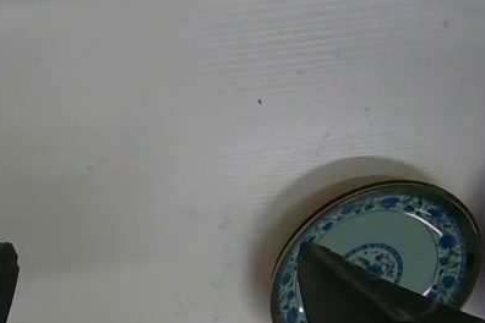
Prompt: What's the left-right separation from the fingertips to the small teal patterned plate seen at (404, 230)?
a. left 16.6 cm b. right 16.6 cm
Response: b

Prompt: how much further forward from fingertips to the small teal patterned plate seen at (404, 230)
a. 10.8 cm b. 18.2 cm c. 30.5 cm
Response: a

